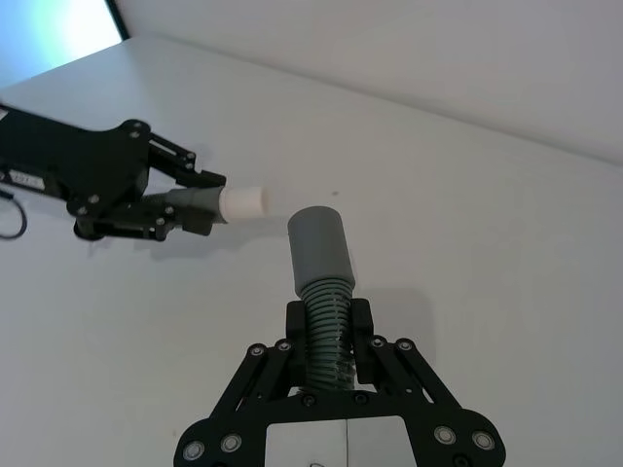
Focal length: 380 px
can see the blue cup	0.
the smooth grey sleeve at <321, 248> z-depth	0.174 meters.
